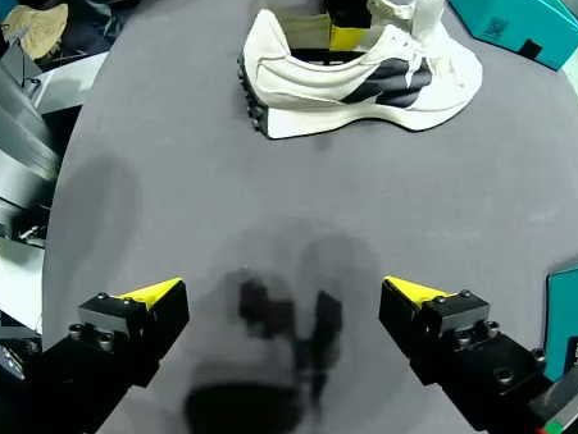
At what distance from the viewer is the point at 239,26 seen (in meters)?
0.308

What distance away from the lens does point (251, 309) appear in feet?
0.729

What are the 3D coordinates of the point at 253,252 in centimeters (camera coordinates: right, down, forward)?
(-3.1, 3.1, 23.4)

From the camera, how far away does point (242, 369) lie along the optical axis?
208 mm

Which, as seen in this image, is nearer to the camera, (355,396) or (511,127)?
(355,396)

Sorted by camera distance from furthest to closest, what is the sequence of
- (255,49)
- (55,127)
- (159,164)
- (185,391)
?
(55,127) > (159,164) > (185,391) > (255,49)

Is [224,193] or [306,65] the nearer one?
[306,65]

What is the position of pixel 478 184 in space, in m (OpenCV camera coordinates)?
(0.212, -0.029, 0.248)

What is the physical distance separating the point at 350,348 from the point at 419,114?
23.8 cm

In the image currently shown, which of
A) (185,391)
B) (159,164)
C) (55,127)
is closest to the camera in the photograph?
(185,391)

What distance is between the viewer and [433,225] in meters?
0.239

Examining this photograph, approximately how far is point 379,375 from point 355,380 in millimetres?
23

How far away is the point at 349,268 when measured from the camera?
0.231 metres

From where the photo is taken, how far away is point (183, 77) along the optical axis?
284 mm

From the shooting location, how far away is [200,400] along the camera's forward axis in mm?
199

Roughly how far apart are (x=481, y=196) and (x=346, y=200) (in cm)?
15.9

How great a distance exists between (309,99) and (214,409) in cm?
28.8

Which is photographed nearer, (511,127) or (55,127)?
(511,127)

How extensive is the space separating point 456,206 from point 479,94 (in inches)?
7.36

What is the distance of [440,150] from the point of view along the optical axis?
25.9 cm

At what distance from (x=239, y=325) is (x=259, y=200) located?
4.50 inches

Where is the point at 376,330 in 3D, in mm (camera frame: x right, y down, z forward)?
(76, 102, 216)

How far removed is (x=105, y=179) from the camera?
0.251m
